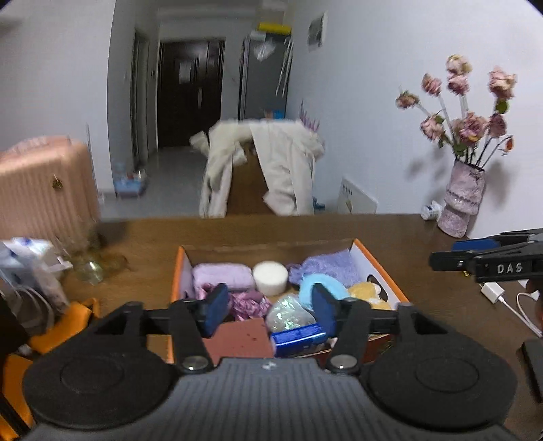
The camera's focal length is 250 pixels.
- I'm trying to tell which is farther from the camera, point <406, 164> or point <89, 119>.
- point <89, 119>
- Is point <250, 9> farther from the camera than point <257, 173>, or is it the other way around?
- point <250, 9>
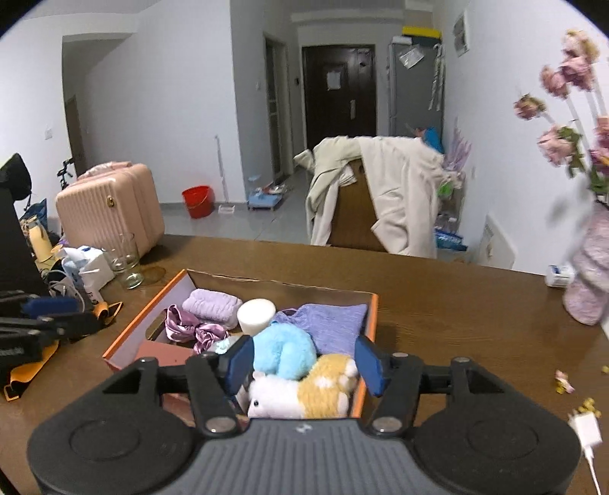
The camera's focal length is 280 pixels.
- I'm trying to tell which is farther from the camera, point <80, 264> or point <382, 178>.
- point <382, 178>
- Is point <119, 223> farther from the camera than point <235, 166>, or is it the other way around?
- point <235, 166>
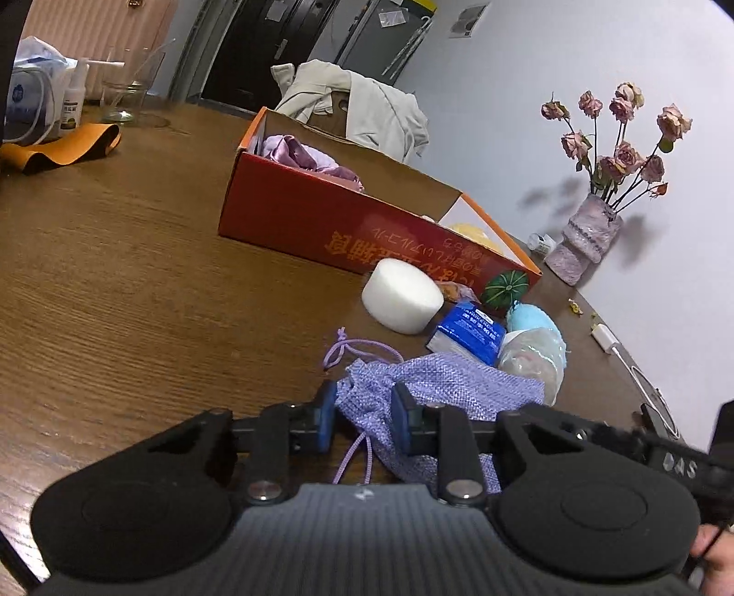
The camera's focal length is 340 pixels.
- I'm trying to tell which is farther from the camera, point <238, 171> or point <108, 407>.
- point <238, 171>
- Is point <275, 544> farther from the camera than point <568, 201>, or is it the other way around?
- point <568, 201>
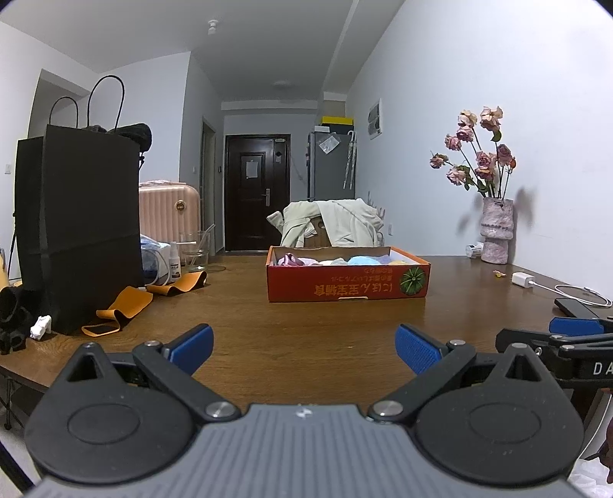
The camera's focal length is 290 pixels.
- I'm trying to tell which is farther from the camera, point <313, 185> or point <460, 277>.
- point <313, 185>
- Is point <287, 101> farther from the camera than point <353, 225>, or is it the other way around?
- point <287, 101>
